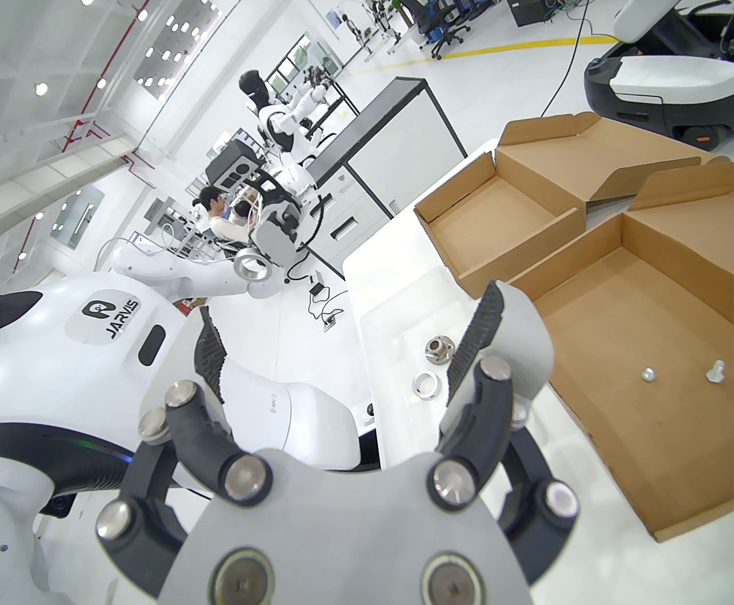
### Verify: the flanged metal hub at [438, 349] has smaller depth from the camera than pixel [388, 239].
yes

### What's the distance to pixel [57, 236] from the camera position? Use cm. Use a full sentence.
Pixel [57, 236] appears at a camera distance of 495.8 cm.

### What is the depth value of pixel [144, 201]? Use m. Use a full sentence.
From where the picture was taken, pixel [144, 201] is about 5.490 m away.

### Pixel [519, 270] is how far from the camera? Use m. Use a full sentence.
Pixel [519, 270] is at a depth of 0.475 m.

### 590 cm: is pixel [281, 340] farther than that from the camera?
no

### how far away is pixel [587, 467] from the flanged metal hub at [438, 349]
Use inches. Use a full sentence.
The real-world distance between the flanged metal hub at [438, 349] and pixel [587, 467] is approximately 9.8 in.

